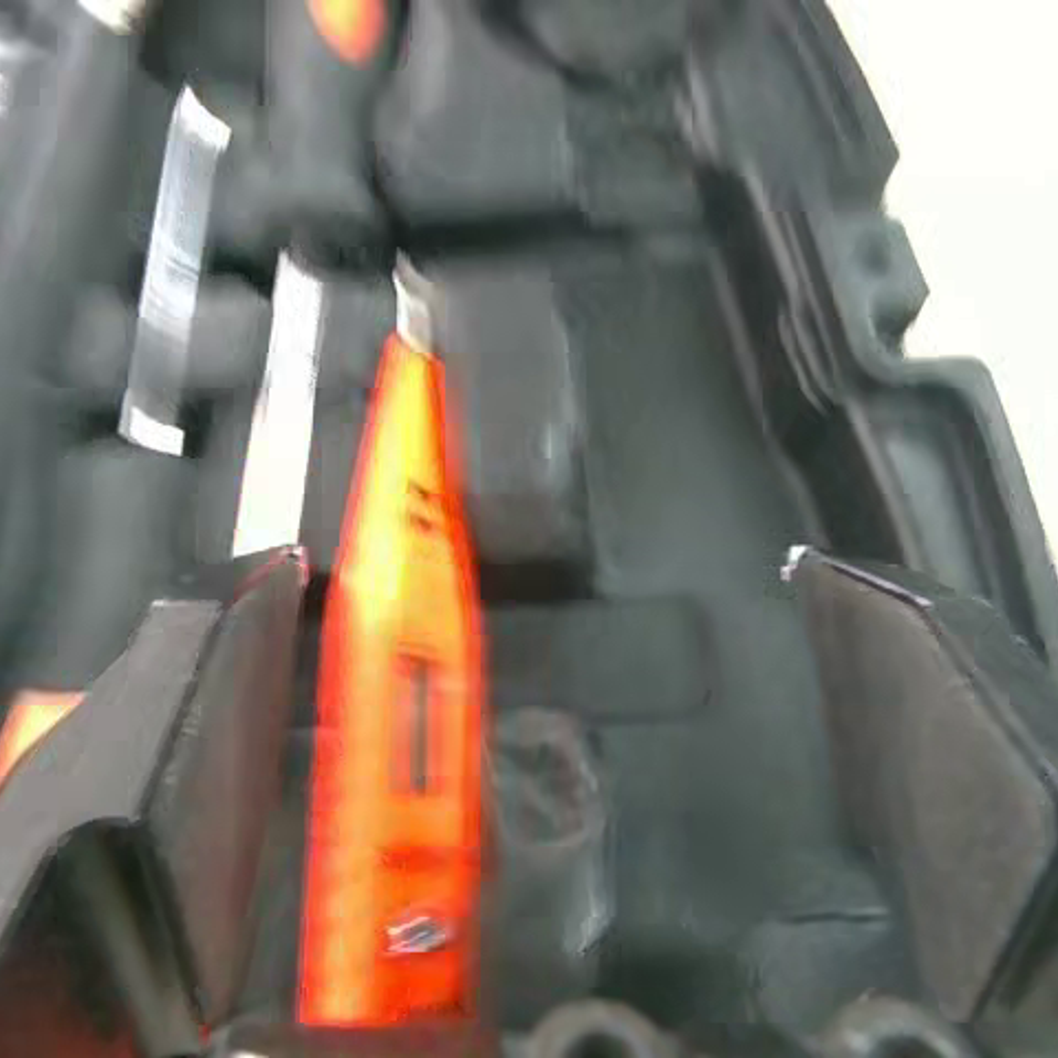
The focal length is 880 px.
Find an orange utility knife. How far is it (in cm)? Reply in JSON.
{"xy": [404, 664], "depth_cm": 10.5}
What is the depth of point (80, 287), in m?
0.146
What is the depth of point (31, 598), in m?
0.118
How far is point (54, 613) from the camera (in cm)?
11.6
